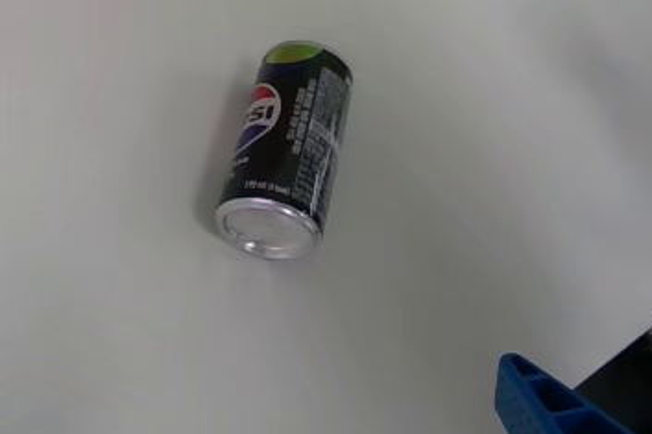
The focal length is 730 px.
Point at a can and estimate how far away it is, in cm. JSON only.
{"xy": [287, 144], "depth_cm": 34.5}
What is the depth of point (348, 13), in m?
0.482
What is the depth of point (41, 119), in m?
0.349
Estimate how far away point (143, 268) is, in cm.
34.0
